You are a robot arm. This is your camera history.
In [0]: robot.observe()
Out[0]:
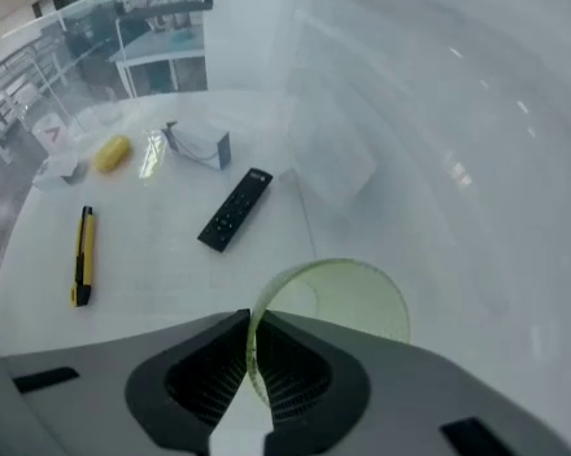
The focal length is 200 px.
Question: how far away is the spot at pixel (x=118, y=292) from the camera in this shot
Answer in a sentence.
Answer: The camera is separated from the spot at pixel (x=118, y=292) by 20.1 cm.

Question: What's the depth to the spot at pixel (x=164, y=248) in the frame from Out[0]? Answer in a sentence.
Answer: The distance from the camera to the spot at pixel (x=164, y=248) in the frame from Out[0] comes out to 24.4 cm.

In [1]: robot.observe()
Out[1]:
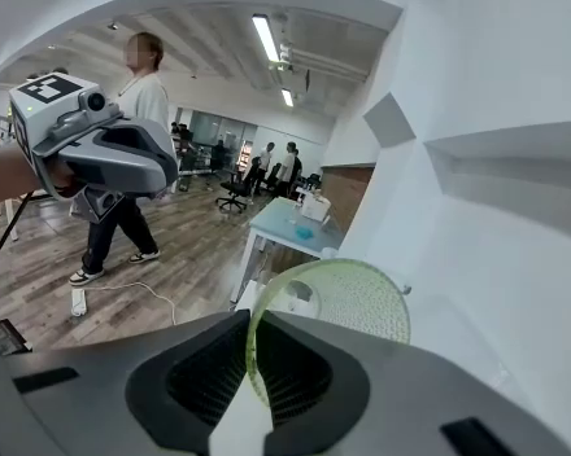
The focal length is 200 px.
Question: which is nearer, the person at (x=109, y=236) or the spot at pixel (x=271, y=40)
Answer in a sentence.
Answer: Comparing the person at (x=109, y=236) and the spot at pixel (x=271, y=40), the smaller distance from the camera belongs to the person at (x=109, y=236).

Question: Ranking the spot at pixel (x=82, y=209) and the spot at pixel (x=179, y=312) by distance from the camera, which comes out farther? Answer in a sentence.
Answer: Between the spot at pixel (x=82, y=209) and the spot at pixel (x=179, y=312), the one lying at greater depth is the spot at pixel (x=179, y=312).

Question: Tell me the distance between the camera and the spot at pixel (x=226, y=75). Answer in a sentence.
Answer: Measured from the camera, the spot at pixel (x=226, y=75) is 432.9 cm away.

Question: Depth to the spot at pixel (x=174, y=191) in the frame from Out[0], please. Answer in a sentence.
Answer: The estimated depth of the spot at pixel (x=174, y=191) in the frame from Out[0] from the camera is 28.7 cm.

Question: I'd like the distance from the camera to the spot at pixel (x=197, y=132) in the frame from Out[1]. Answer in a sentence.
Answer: The depth of the spot at pixel (x=197, y=132) in the frame from Out[1] is 482.8 cm.

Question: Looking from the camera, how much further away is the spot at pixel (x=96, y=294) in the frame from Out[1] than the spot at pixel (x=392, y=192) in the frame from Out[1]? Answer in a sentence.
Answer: The additional distance from the camera to the spot at pixel (x=96, y=294) in the frame from Out[1], beyond the spot at pixel (x=392, y=192) in the frame from Out[1], is 26.1 cm.

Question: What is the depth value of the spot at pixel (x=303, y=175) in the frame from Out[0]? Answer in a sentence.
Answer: The distance between the lens and the spot at pixel (x=303, y=175) in the frame from Out[0] is 34.7 cm.

